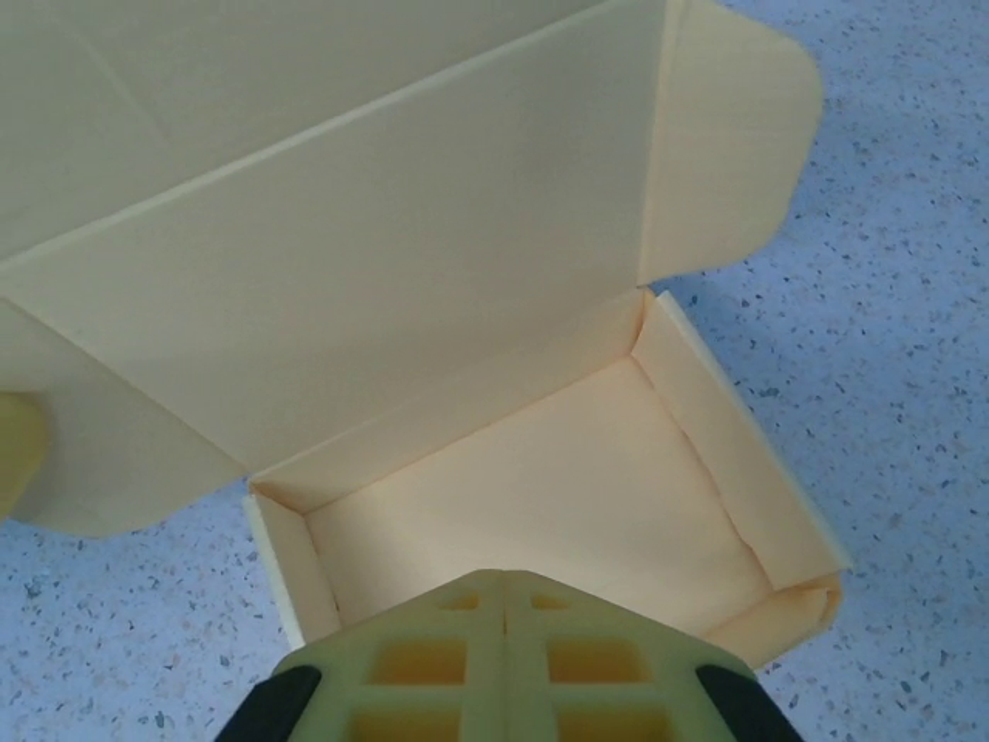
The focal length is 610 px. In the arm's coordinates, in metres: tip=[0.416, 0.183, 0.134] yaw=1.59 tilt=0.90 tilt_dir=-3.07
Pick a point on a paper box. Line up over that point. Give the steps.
Paper box: pixel (331, 251)
Going straight down, the gripper lands at: (531, 633)
Error right in the picture ≈ -0.037 m
Error up in the picture ≈ 0.072 m
Picture right, in the arm's axes = (cos(yaw), sin(yaw)) = (cos(1.59), sin(1.59)) = (-0.019, 1.000)
Picture up, in the arm's axes = (-sin(yaw), cos(yaw)) = (-1.000, -0.019)
Move = error right × picture right + error up × picture up = -0.037 × (-0.019, 1.000) + 0.072 × (-1.000, -0.019) = (-0.071, -0.038) m
Target = tip + move = (0.416, 0.183) + (-0.071, -0.038) = (0.345, 0.145) m
Length of the move = √((-0.071)² + (-0.038)²) = 0.081 m
Lined up to begin with (within 0.02 m)? 0.081 ≥ 0.02, so no
